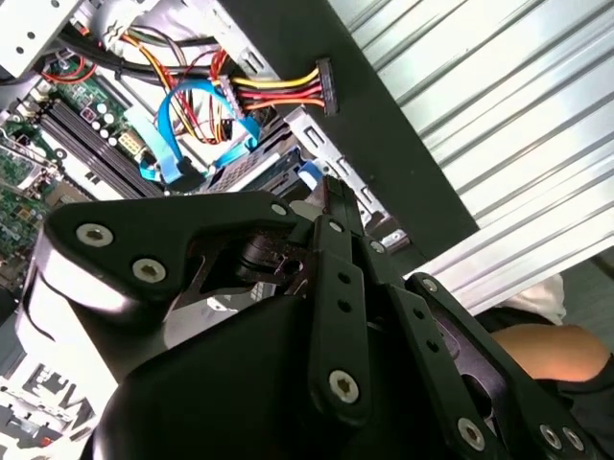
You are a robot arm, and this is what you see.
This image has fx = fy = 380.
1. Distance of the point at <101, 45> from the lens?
about 269 mm
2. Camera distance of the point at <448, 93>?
about 349 mm
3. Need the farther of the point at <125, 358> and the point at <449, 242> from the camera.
the point at <449, 242>
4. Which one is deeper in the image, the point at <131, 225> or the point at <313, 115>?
the point at <313, 115>
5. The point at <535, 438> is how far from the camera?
about 79 mm
